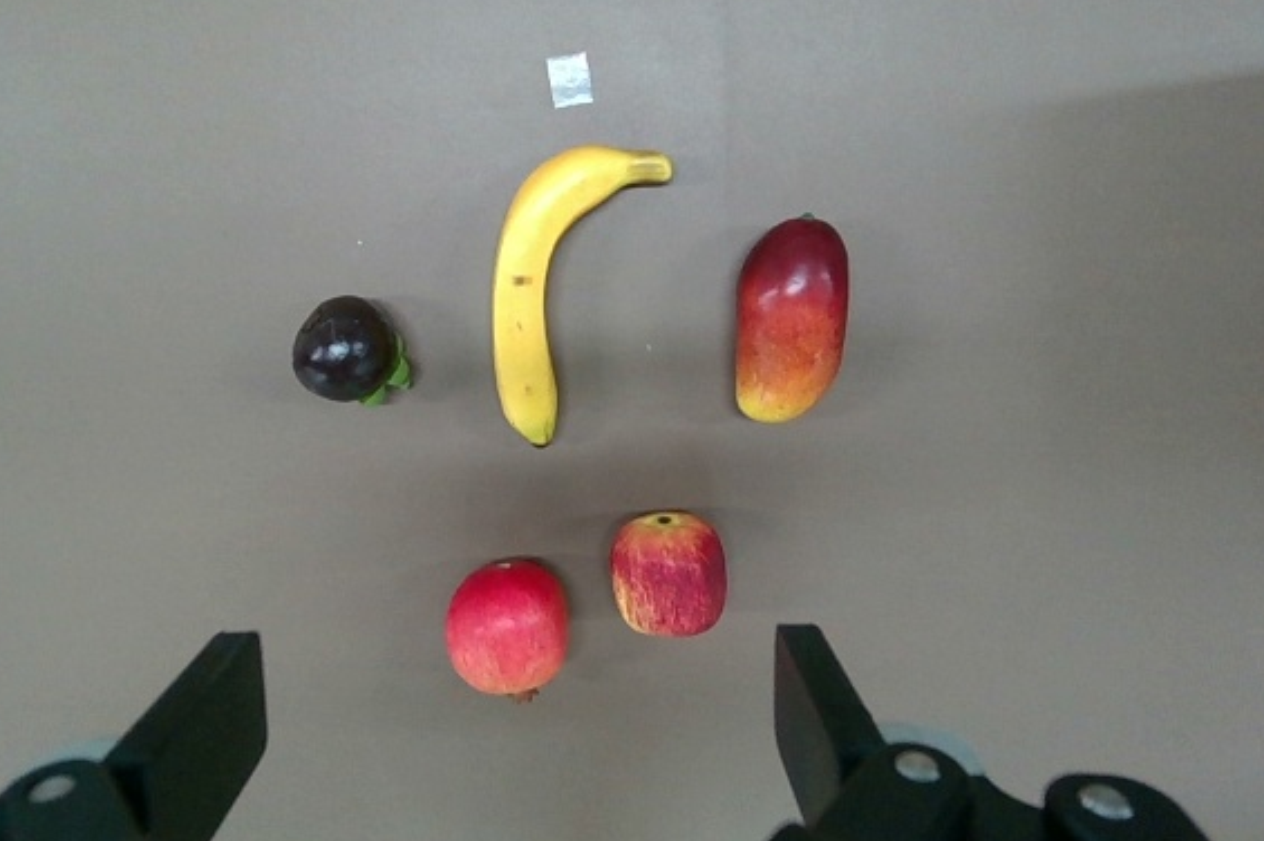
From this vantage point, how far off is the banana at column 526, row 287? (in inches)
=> 19.8 inches
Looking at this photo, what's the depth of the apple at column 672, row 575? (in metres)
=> 0.503 metres
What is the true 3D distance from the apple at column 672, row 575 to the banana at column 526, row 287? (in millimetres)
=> 188 millimetres
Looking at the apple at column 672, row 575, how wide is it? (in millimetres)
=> 68 millimetres
